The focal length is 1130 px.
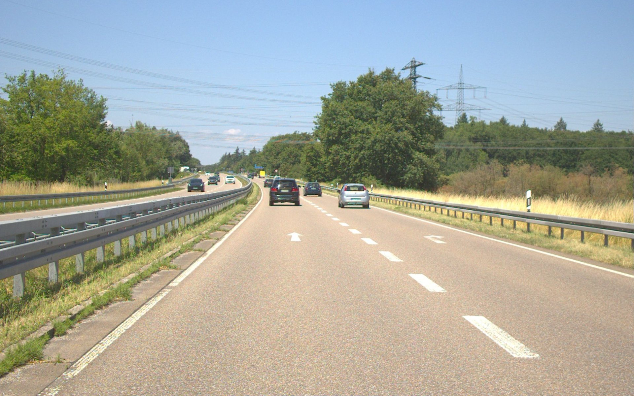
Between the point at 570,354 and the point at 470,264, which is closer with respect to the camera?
the point at 570,354

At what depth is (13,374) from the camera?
8.70m

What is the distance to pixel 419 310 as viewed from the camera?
13716mm

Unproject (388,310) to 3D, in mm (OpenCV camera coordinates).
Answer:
(884, 1391, 13611)

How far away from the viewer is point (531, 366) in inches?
374

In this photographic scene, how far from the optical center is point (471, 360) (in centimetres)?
976

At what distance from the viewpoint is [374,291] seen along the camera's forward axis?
52.2 ft

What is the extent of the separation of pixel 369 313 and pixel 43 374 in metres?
5.20

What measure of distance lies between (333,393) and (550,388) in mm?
1672

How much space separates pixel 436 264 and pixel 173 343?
37.3ft

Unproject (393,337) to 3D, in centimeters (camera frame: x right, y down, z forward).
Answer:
(78, 141, 1121)

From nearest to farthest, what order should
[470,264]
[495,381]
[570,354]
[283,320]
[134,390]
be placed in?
[134,390] → [495,381] → [570,354] → [283,320] → [470,264]

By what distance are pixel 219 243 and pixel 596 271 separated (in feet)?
34.5

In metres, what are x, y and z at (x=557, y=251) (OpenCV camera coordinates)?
(5.62, 1.32, 26.19)

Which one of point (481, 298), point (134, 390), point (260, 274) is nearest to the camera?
point (134, 390)

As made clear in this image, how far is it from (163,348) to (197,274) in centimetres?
835

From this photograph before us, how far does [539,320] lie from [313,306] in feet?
9.07

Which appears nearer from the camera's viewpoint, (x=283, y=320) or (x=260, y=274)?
(x=283, y=320)

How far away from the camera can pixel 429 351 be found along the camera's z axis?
33.7ft

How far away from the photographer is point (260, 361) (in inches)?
376

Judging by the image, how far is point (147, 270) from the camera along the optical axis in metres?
17.9

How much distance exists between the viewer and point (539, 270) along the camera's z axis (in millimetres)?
20224

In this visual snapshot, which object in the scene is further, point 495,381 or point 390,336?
point 390,336
